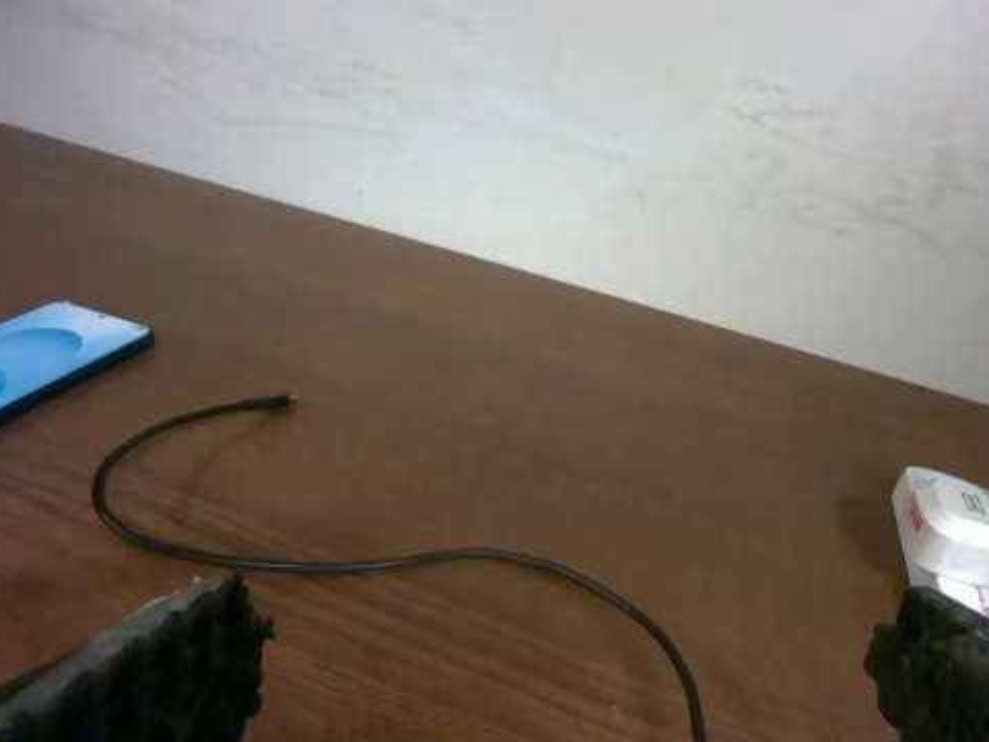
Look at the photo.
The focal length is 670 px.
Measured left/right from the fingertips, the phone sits 31.3 centimeters to the left.
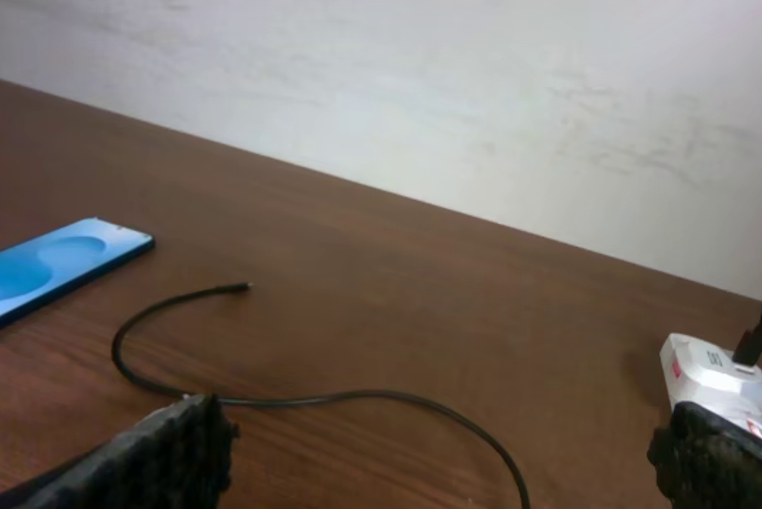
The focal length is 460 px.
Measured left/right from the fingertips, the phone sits 31.7 centimeters to the left.
